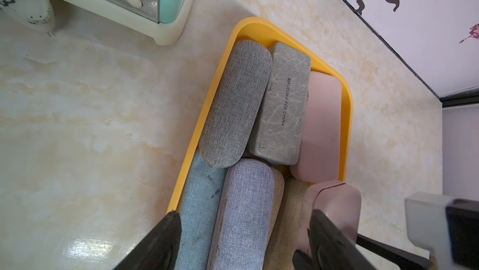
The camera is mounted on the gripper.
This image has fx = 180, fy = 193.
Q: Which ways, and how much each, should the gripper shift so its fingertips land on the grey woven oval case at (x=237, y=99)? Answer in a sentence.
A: The move that takes the tool tip to the grey woven oval case at (x=237, y=99), in its own frame, is 0.4 cm to the left, 1.3 cm up and 14.0 cm forward.
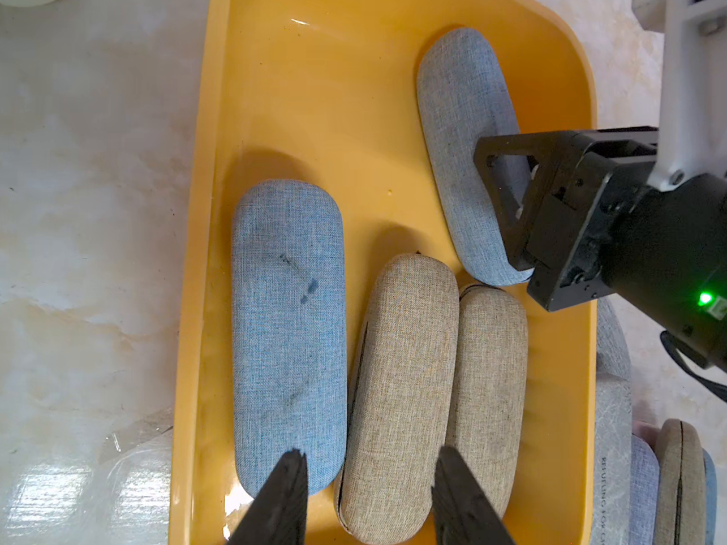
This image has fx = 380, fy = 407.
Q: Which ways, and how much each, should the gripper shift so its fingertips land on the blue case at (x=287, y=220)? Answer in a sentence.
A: The move that takes the tool tip to the blue case at (x=287, y=220), in its own frame, is 3.8 cm to the left, 1.9 cm up and 11.9 cm forward.
